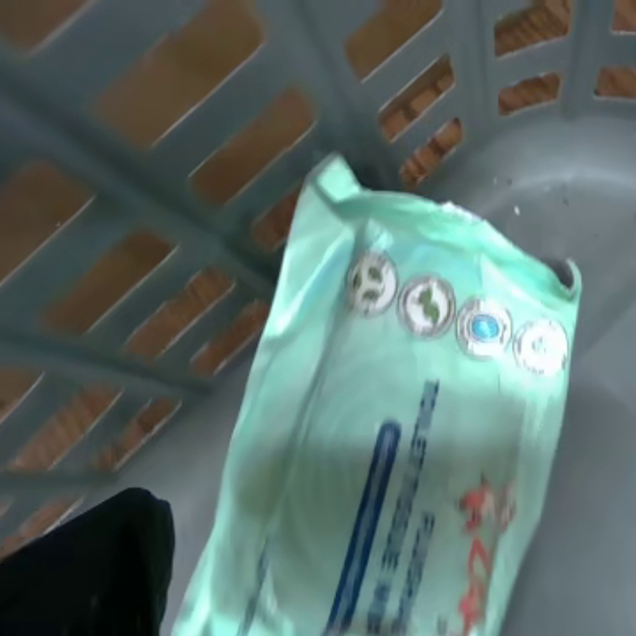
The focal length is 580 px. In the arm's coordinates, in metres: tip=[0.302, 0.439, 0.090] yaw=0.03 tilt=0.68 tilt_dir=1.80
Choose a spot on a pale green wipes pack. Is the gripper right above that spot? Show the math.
Pale green wipes pack: pixel (396, 430)
Spot straight below the gripper: (420, 502)
Error right in the picture ≈ -0.006 m
Error up in the picture ≈ 0.016 m
Picture right, in the arm's axes = (cos(yaw), sin(yaw)) = (cos(0.03), sin(0.03)) = (1.000, 0.030)
Picture up, in the arm's axes = (-sin(yaw), cos(yaw)) = (-0.030, 1.000)
Move = error right × picture right + error up × picture up = -0.006 × (1.000, 0.030) + 0.016 × (-0.030, 1.000) = (-0.006, 0.016) m
Target = tip + move = (0.302, 0.439) + (-0.006, 0.016) = (0.296, 0.455) m
Length of the move = √((-0.006)² + 0.016²) = 0.017 m
Lined up (within 0.02 m)? 0.017 < 0.02, so yes
